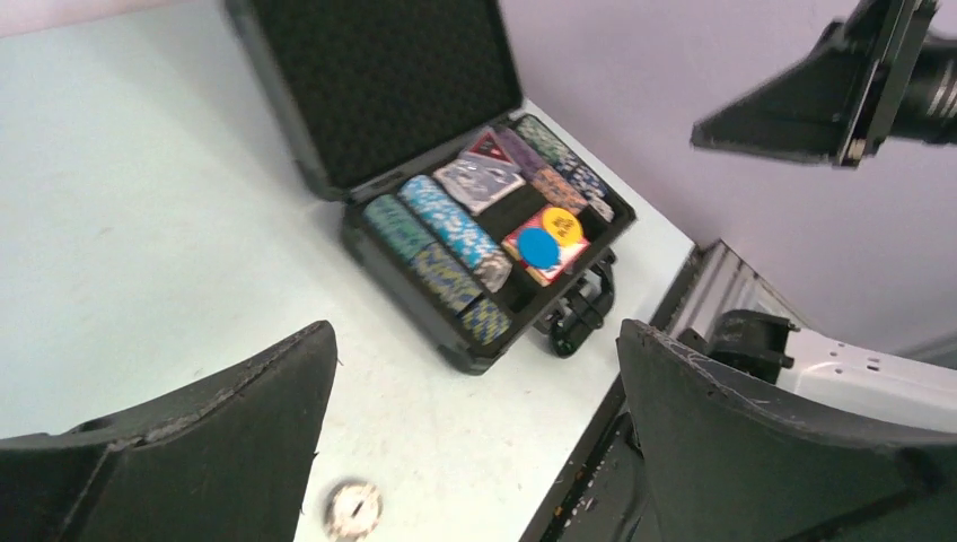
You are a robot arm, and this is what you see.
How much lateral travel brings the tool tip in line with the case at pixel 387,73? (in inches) The lateral shift required before the jaws line up with the case at pixel 387,73 is 3.8 in to the left.
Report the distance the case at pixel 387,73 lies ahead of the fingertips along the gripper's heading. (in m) For the fingertips to be even with the case at pixel 387,73, the arm must advance 0.410 m.
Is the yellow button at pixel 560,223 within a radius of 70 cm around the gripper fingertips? Yes
